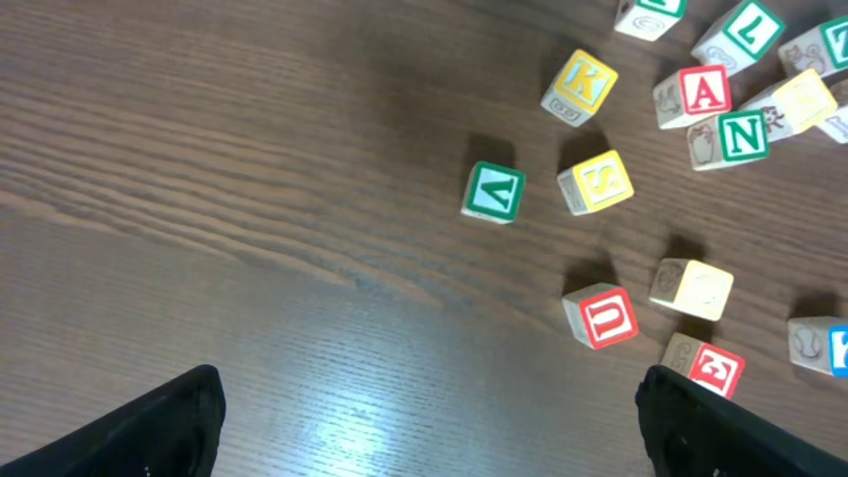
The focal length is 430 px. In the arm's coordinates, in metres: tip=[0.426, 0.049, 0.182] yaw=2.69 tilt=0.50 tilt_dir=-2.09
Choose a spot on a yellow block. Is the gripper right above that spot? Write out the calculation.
Yellow block: pixel (587, 78)
Spot straight below the gripper: (415, 303)
Error right in the picture ~ 0.102 m
Error up in the picture ~ 0.140 m
Picture right, in the arm's axes = (cos(yaw), sin(yaw)) = (cos(2.69), sin(2.69)) = (-0.900, 0.436)
Picture up, in the arm's axes = (-sin(yaw), cos(yaw)) = (-0.436, -0.900)
Move = error right * picture right + error up * picture up = 0.102 * (-0.900, 0.436) + 0.140 * (-0.436, -0.900) = (-0.153, -0.082) m
Target = tip + move = (0.426, 0.049) + (-0.153, -0.082) = (0.273, -0.033) m
Distance to move = sqrt((-0.153)**2 + (-0.082)**2) = 0.174 m
Lined up (within 0.02 m)? 0.174 >= 0.02, so no
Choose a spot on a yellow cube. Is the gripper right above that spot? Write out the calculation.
Yellow cube: pixel (693, 285)
Spot straight below the gripper: (415, 303)
Error right in the picture ~ 0.167 m
Error up in the picture ~ 0.015 m
Picture right, in the arm's axes = (cos(yaw), sin(yaw)) = (cos(2.69), sin(2.69)) = (-0.900, 0.436)
Picture up, in the arm's axes = (-sin(yaw), cos(yaw)) = (-0.436, -0.900)
Move = error right * picture right + error up * picture up = 0.167 * (-0.900, 0.436) + 0.015 * (-0.436, -0.900) = (-0.157, 0.059) m
Target = tip + move = (0.426, 0.049) + (-0.157, 0.059) = (0.269, 0.108) m
Distance to move = sqrt((-0.157)**2 + 0.059**2) = 0.168 m
Lined up (within 0.02 m)? 0.168 >= 0.02, so no
